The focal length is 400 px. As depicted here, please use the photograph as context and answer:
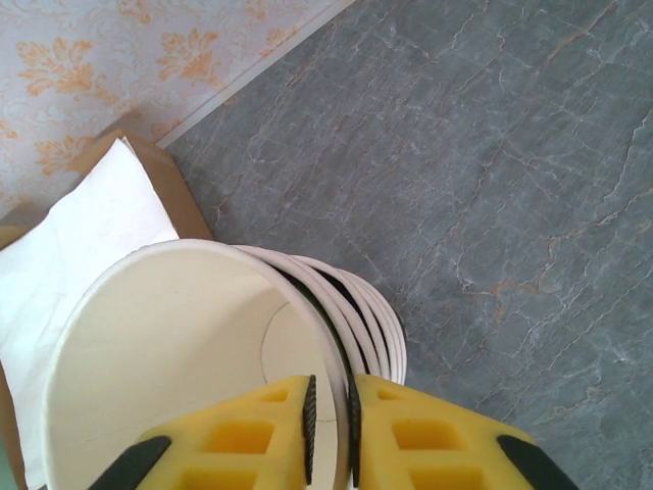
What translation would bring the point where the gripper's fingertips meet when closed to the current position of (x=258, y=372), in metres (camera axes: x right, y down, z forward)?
(-0.032, 0.022, 0.082)

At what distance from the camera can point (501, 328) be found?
270 millimetres

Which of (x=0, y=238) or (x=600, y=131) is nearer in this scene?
(x=600, y=131)

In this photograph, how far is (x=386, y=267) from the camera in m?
0.298

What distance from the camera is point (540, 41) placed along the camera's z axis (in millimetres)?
288

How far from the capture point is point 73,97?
31.4cm

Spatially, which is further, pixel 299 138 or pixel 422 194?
pixel 299 138

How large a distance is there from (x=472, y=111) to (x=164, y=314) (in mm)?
258

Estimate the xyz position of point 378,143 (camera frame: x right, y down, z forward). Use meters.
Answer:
(0.037, -0.077, 0.313)

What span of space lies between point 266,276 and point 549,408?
0.800ft

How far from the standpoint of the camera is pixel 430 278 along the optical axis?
0.288m

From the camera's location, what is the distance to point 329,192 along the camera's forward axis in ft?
1.048

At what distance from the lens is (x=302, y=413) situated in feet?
0.233

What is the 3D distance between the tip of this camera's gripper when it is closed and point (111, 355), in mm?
76

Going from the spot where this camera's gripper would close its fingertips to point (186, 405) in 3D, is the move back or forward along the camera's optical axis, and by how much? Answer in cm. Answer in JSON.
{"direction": "forward", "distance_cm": 5.4}

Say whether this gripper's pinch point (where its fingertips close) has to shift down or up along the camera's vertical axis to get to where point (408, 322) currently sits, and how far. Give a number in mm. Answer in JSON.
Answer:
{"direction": "down", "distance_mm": 23}

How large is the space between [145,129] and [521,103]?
0.323 m

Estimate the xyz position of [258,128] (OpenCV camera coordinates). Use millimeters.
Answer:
(-63, -99, 347)

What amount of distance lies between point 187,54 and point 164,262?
281mm

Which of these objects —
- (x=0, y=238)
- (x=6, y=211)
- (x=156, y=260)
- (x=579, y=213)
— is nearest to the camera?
(x=156, y=260)

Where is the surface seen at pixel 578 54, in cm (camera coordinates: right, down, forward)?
(17.5, -13.2, 28.0)

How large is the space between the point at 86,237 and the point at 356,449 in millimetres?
332

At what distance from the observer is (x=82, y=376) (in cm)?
11.9

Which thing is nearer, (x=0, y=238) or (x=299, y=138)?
(x=299, y=138)

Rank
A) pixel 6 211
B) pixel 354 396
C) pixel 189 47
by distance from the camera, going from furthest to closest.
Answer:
pixel 6 211, pixel 189 47, pixel 354 396

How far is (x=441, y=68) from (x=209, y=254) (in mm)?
268

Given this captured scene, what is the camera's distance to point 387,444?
6.1 centimetres
